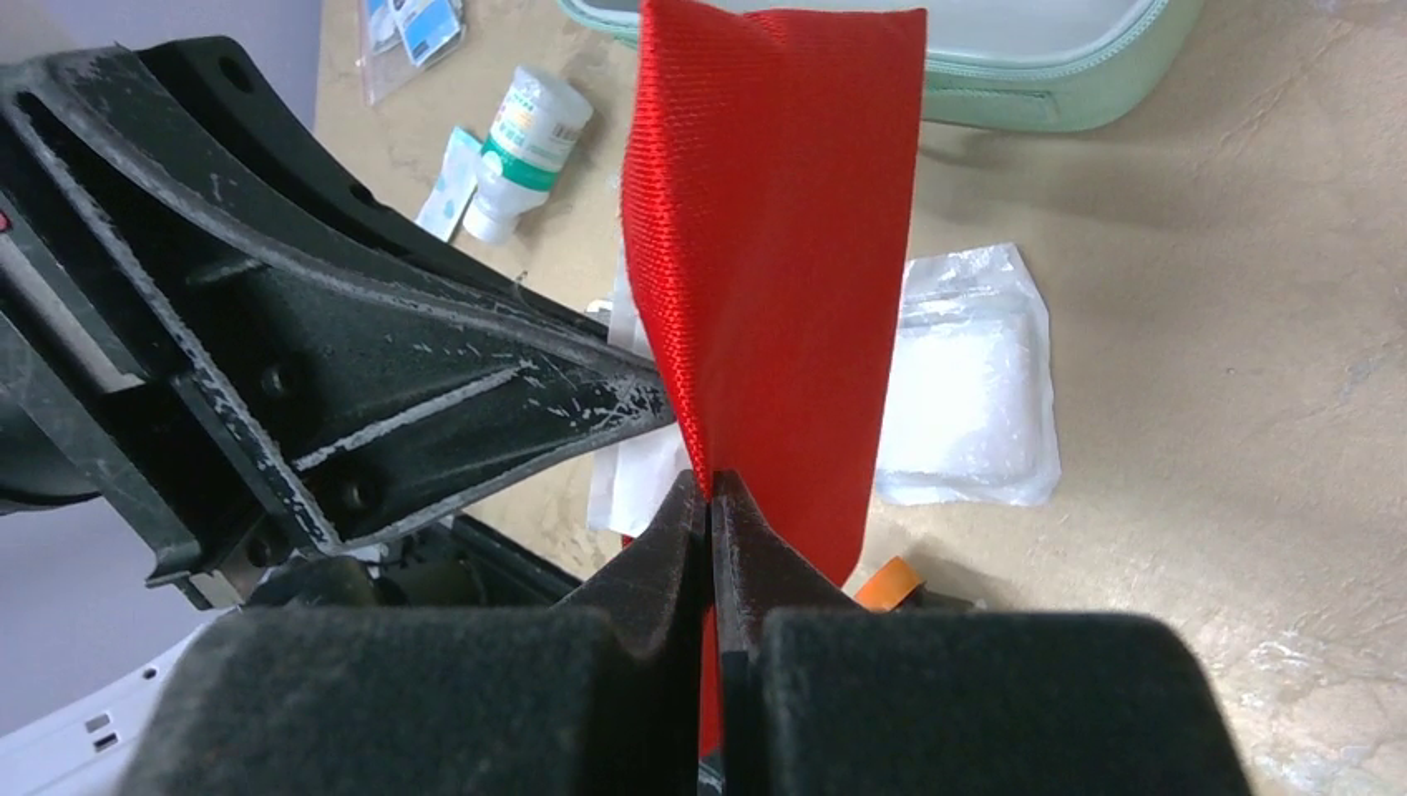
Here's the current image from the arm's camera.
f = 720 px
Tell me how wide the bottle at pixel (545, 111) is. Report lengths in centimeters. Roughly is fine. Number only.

4

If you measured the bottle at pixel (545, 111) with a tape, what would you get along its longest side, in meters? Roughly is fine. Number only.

0.10

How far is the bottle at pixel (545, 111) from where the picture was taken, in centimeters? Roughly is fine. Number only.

38

